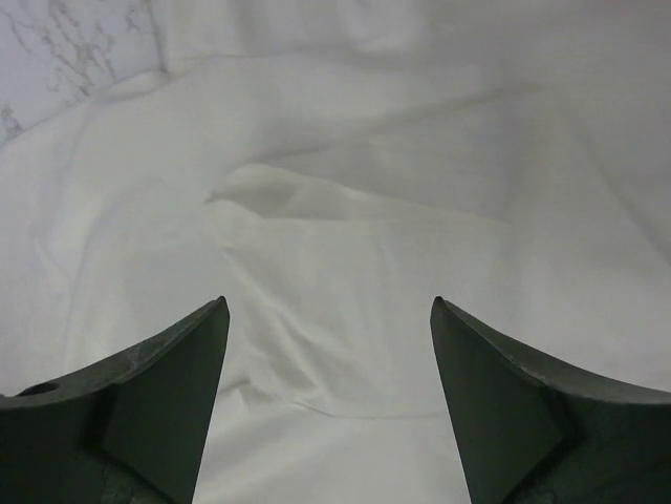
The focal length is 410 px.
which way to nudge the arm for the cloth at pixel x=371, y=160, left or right right
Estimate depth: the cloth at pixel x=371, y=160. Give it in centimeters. 21.9
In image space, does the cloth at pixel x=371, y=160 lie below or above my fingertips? above
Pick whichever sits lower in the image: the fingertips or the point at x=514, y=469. the point at x=514, y=469
